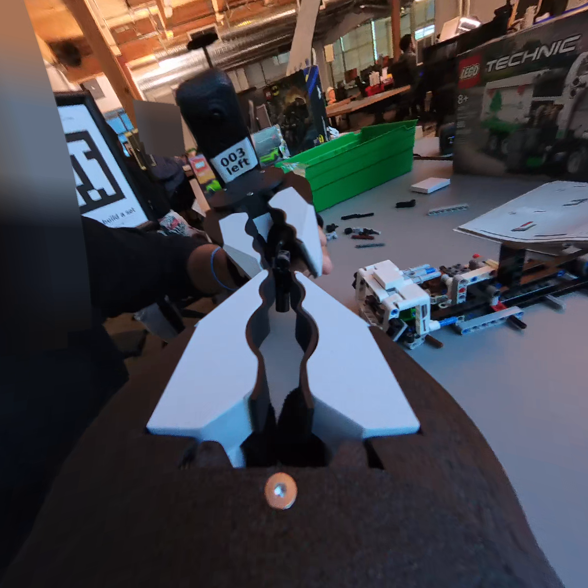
How far back from the lens is the open booklet located at (541, 213) (cm)? Leave out the unit. 35.9
Which has the lower depth value, the green bin located at (358, 160) or the grey table located at (488, 417)? grey table
If I drew a straight line from the green bin located at (358, 160) to the grey table located at (488, 417), how long would it be (cm)? Leave out the unit. 55.7
From the camera's point of view, which is nearer: the spot at pixel (512, 378) or the set box located at (530, 107)? spot at pixel (512, 378)
What's the range from the camera to the spot at pixel (59, 373) (cm)? Leave out the unit. 27.3
